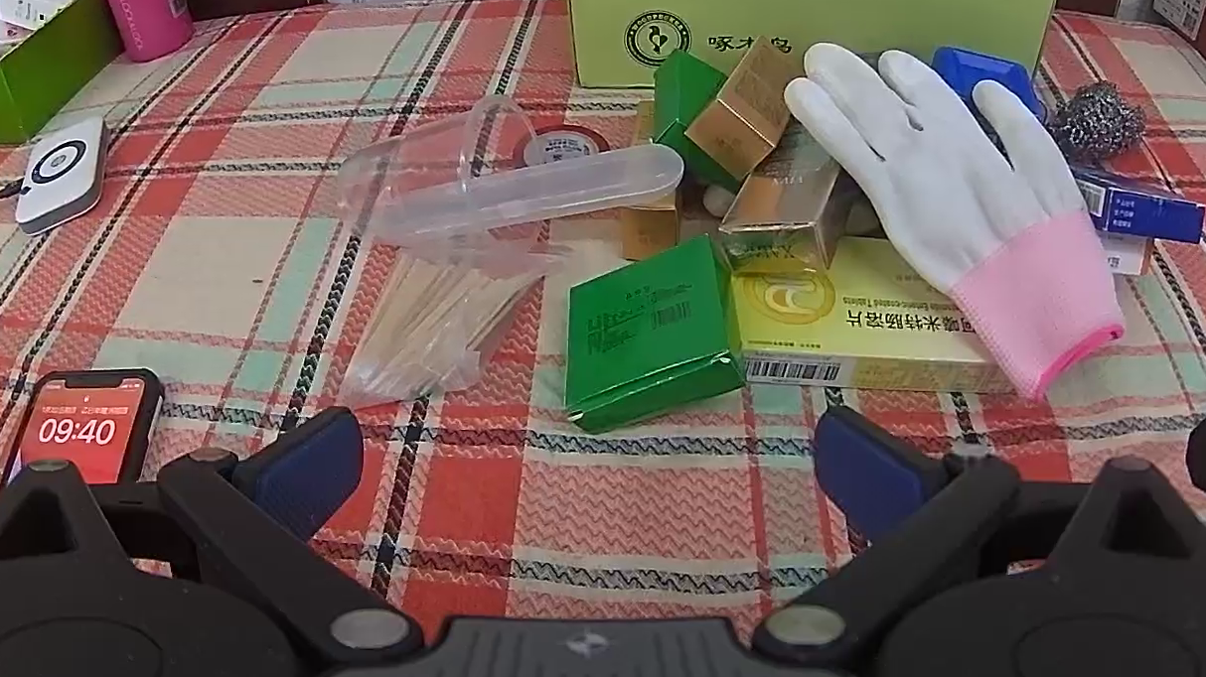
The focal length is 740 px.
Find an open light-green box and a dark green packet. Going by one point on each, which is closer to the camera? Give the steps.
Open light-green box: pixel (806, 0), depth ≈ 36.5 cm
Dark green packet: pixel (656, 331), depth ≈ 25.0 cm
Depths: 25.0 < 36.5
Answer: dark green packet
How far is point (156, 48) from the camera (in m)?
0.521
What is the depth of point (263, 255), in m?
0.332
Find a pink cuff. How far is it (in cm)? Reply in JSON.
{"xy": [1040, 297], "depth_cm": 23.7}
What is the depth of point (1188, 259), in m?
0.297
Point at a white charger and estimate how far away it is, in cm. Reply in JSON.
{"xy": [63, 173], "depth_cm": 36.7}
